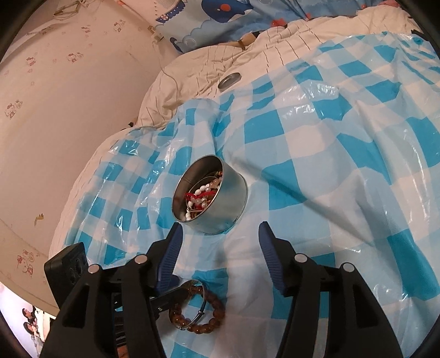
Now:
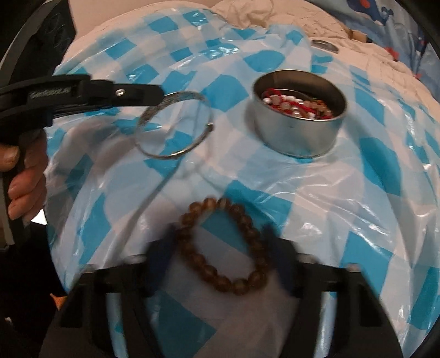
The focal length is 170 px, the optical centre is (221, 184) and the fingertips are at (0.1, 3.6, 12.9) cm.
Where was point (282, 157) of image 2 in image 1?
[216, 237]
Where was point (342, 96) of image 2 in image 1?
[221, 164]
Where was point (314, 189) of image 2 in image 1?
[237, 249]
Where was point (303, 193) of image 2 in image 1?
[232, 257]
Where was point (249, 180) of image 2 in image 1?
[202, 266]
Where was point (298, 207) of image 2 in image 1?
[233, 268]
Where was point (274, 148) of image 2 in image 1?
[210, 234]
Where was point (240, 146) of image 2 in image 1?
[192, 245]
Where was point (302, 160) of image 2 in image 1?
[228, 230]
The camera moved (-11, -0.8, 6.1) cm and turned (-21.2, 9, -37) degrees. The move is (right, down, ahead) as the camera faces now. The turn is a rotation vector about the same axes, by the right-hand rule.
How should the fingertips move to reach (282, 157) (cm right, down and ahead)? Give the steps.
Match in image 1: (216, 237)
Lens distortion: small
With the camera's turn undone = (216, 237) rotated by (21.2, -9, 37) degrees = (180, 155)
Shift in x = 180 - 282 = -102 px
Pixels from centre = 180 - 221 = -41 px
Depth = (focal length × move right - pixels from centre × move ahead) / shift = (170 × (-11) - (-41) × 6.1) / (-102) = (-1870 - (-250.1)) / (-102) = -1619.9 / (-102) = 15.9 cm
Right of the camera ≈ 6.1 cm
Down from the camera ≈ -2.7 cm
From the fingertips = (right, down, depth) - fingertips = (6.1, -2.7, 15.9) - (0.1, 3.6, 12.9) = (6.0, -6.3, 3.0) cm
Between the fingers? no
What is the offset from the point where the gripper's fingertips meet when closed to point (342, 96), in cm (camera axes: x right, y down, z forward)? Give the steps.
Match in image 1: (221, 164)
Lens distortion: too large to triangulate
Depth ≈ 12.0 cm
Right of the camera ≈ 12.1 cm
Down from the camera ≈ -8.8 cm
From the fingertips = (right, down, depth) - fingertips = (12.1, -8.8, 12.0) - (0.1, 3.6, 12.9) = (12.0, -12.4, -0.9) cm
Between the fingers? no
